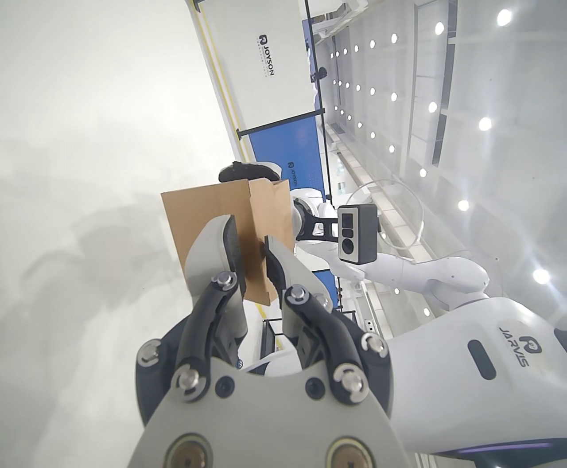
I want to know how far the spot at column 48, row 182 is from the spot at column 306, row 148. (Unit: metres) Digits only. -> 3.03
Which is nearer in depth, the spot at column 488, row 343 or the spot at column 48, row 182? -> spot at column 48, row 182
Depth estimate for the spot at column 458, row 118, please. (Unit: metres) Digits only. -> 3.94
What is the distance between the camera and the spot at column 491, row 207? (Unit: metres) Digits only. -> 3.82
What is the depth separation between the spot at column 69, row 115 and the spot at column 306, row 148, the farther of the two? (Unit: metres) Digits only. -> 2.69
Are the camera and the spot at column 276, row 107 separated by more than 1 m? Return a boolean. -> True
